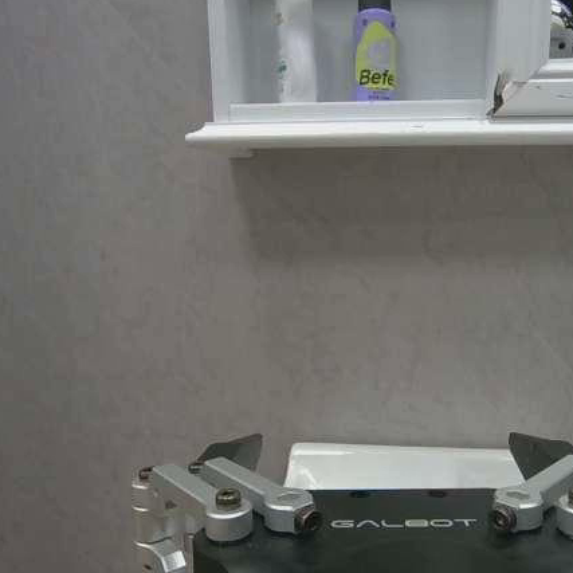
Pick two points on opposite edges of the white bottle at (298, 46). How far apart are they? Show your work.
True span ≈ 3.4 cm
Endpoints: (279, 48), (313, 46)
Span in pixels = √((313 − 279)² + (48 − 46)²) = 34 px
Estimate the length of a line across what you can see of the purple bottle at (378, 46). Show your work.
True span ≈ 4.2 cm
Endpoints: (355, 46), (396, 47)
Span in pixels = √((396 − 355)² + (47 − 46)²) = 41 px
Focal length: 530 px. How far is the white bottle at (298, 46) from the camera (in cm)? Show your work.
Distance from the camera = focal length × true span / span in pixels = 530 × 3.4 / 34 = 53.0 cm
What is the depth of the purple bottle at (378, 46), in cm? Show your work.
Distance from the camera = focal length × true span / span in pixels = 530 × 4.2 / 41 = 54.3 cm
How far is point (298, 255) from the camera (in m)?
0.649
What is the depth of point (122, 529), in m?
0.770
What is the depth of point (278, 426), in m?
0.702
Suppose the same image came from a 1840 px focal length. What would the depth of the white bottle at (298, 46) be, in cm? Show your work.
Distance from the camera = focal length × true span / span in pixels = 1840 × 3.4 / 34 = 184.0 cm
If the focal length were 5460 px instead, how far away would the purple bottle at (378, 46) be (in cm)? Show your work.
Distance from the camera = focal length × true span / span in pixels = 5460 × 4.2 / 41 = 559.3 cm
